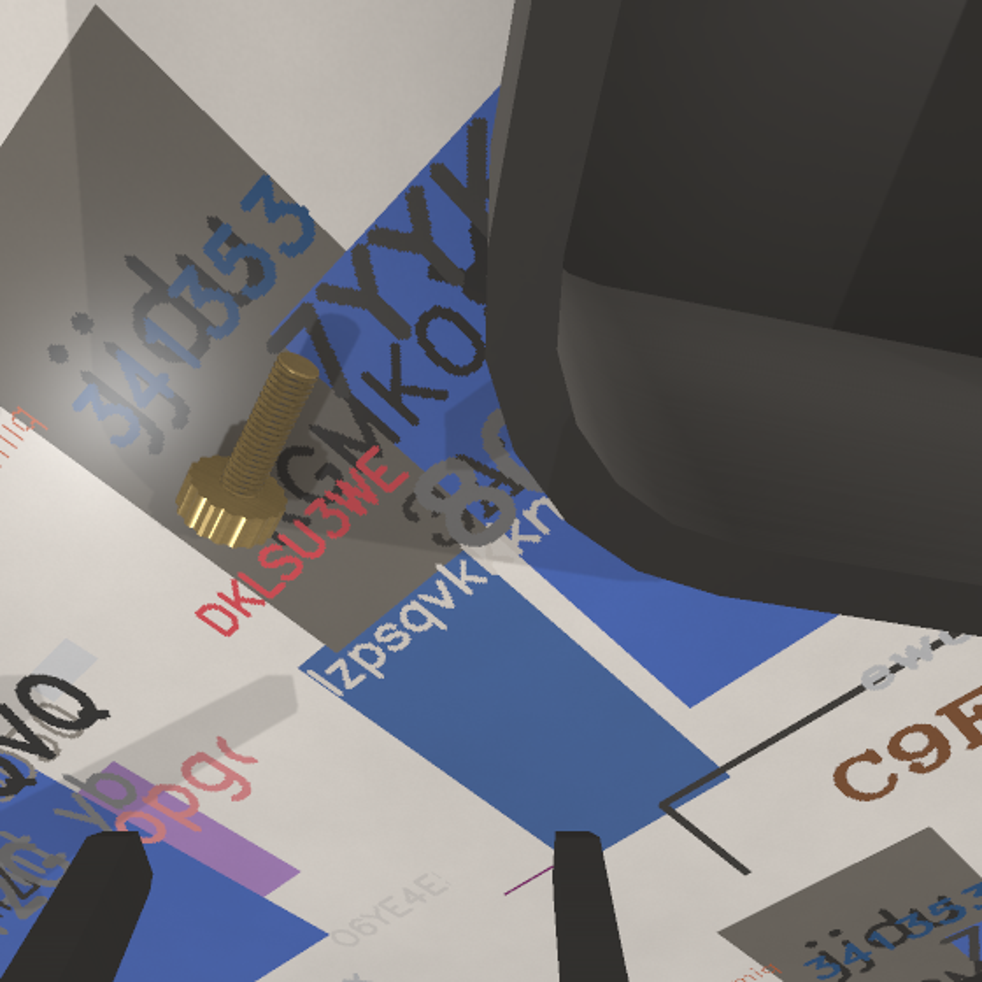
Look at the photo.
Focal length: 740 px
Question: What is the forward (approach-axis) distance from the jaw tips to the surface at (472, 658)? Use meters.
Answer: 0.070 meters forward.

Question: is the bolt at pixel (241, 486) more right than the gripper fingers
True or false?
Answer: False

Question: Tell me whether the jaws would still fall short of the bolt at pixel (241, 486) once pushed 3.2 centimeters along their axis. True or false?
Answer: True

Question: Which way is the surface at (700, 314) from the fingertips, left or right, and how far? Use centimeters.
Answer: About 5.4 centimeters right, I think.

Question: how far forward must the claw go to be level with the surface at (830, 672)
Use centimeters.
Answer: Estimated 7.0 centimeters.

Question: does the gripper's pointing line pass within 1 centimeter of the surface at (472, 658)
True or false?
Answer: False

